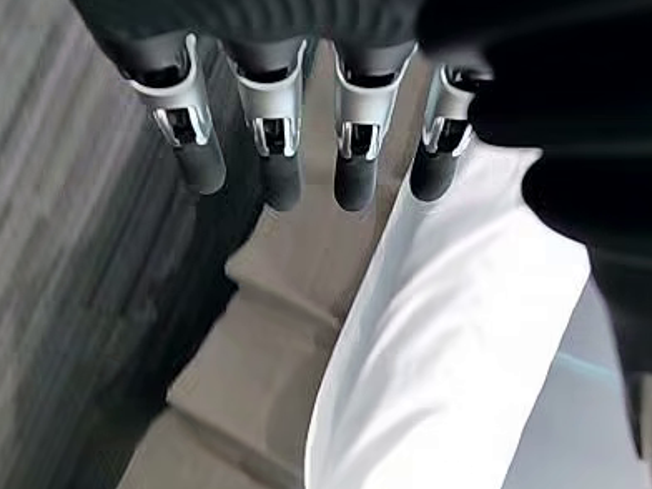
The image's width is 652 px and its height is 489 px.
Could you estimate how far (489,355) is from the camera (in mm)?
553

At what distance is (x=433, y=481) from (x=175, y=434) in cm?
33.1

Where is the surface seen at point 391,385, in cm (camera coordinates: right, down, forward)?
(6.8, 14.5, 52.6)

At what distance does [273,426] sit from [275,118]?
1.734ft

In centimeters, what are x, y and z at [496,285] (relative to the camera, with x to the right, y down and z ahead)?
(18.2, 4.4, 55.7)

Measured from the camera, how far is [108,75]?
0.698 m

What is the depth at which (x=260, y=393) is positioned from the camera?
62.0 cm

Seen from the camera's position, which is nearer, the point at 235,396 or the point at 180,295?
the point at 235,396

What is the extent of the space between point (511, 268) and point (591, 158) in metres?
0.522

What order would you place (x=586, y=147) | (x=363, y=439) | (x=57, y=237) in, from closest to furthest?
(x=586, y=147) < (x=363, y=439) < (x=57, y=237)

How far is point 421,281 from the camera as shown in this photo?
0.535m

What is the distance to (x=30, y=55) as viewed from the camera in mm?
614

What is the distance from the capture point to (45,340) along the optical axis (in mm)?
715

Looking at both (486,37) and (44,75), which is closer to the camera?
(486,37)

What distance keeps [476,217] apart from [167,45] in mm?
496

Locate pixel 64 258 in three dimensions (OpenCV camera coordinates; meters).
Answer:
(-0.357, 0.020, 0.707)

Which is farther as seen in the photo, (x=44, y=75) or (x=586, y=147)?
(x=44, y=75)

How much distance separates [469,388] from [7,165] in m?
0.586

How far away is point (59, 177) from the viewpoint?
26.58 inches

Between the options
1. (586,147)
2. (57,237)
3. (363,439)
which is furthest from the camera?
(57,237)

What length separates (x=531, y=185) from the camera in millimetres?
78

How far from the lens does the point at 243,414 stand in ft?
2.029

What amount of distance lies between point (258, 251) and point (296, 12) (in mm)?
597
